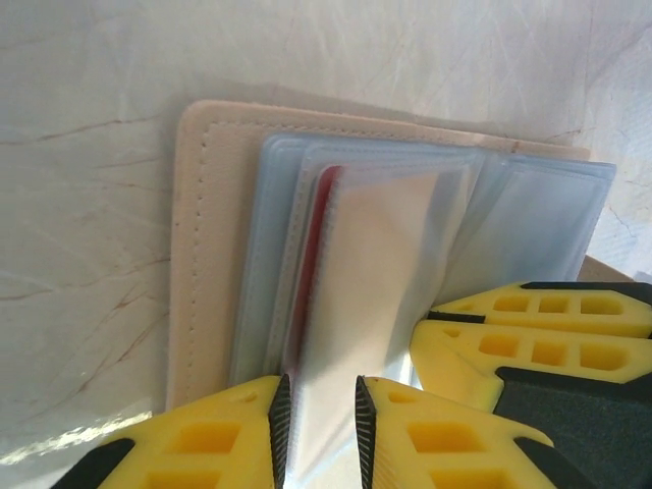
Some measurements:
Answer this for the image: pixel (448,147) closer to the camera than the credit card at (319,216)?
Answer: no
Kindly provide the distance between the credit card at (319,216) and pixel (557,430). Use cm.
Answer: My estimate is 7.3 centimetres.
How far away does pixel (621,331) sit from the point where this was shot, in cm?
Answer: That's 10.3 centimetres.
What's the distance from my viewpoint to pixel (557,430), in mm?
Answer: 90 millimetres.
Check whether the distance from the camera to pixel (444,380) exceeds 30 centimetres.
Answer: no
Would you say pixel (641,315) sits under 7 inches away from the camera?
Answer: yes
